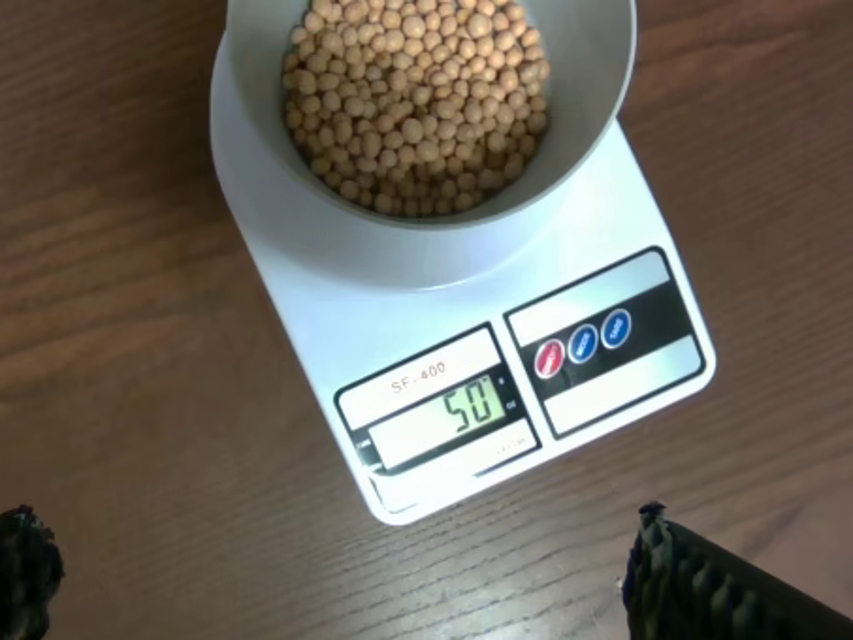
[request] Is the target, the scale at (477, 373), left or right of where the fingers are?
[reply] The answer is right.
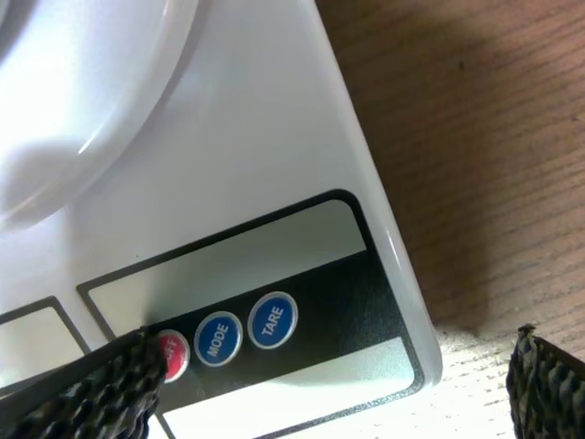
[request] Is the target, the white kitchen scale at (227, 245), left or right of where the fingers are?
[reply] The answer is left.
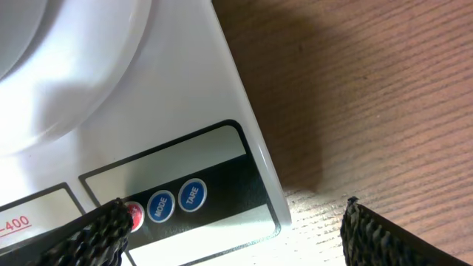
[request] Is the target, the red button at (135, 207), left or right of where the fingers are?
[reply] The answer is left.
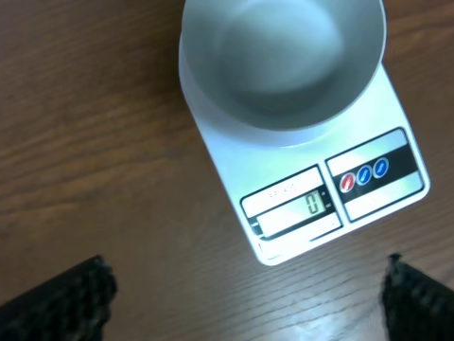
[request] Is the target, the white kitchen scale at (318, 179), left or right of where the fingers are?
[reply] The answer is right.
